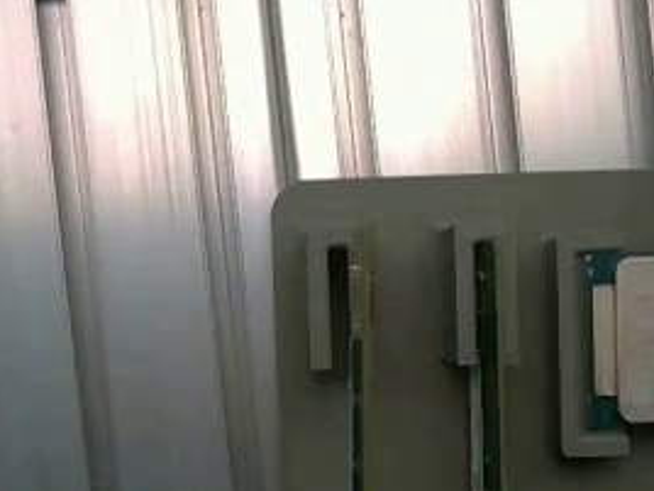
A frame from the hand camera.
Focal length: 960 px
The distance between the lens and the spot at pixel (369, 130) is 27.2 cm.
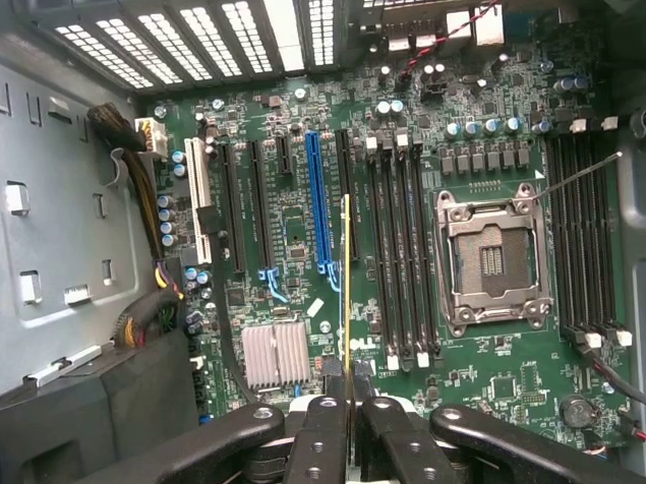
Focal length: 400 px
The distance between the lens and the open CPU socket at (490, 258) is 27.8 cm.
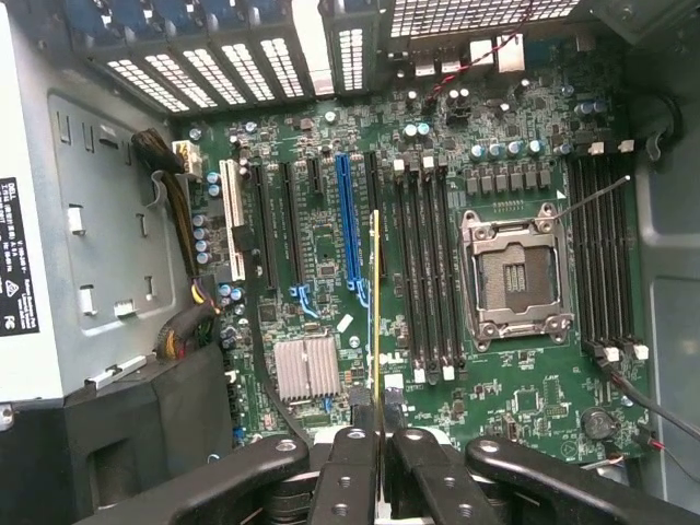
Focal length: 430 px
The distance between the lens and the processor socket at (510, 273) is 31.0 cm.
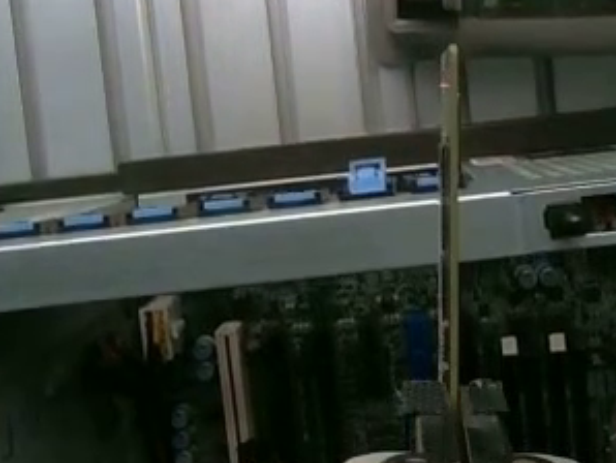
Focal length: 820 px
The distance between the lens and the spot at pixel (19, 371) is 27.3 cm.
